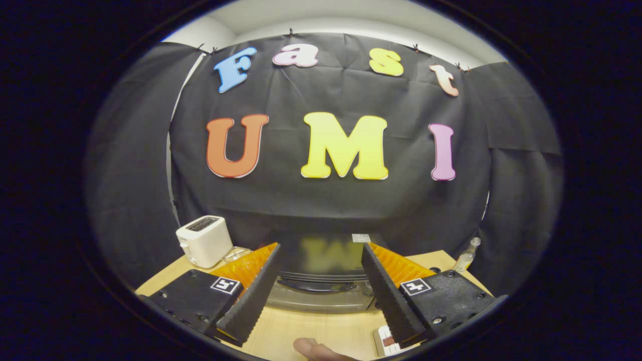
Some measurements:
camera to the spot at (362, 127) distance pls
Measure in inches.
24.5 in
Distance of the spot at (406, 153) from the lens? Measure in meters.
0.620 m
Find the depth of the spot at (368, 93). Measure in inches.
23.9 in
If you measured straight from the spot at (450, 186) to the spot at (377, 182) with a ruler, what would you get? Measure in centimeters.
39.3 cm
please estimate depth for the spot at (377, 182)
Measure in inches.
24.6 in
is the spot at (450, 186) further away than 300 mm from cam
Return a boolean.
True
